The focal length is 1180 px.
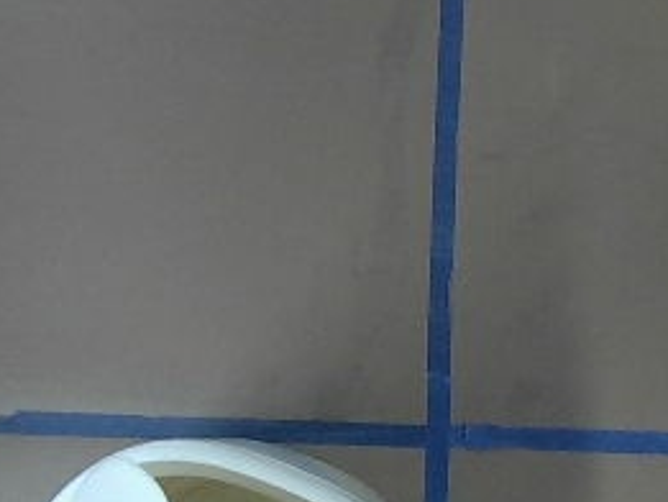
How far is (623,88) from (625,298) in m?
0.089

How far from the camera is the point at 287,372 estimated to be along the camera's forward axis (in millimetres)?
499

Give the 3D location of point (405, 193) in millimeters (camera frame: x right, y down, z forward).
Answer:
(30, -24, 503)

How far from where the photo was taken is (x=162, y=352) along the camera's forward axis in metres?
0.504

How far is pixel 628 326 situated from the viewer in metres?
0.490

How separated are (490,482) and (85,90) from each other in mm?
233

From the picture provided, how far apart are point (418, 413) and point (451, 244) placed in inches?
2.85

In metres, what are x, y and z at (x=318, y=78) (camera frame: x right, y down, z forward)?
(-0.006, -0.071, 0.510)

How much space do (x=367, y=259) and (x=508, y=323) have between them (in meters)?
0.065

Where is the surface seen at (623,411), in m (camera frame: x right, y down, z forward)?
(0.121, 0.067, 0.487)

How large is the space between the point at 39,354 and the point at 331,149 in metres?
0.147

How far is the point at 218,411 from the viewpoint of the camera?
1.639 ft

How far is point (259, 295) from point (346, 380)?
50 mm

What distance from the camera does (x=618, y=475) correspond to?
0.484 m

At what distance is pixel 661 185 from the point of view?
0.495 meters

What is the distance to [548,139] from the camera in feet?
1.642

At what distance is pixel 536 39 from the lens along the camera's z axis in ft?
1.657

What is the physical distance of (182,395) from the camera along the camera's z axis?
1.645 feet
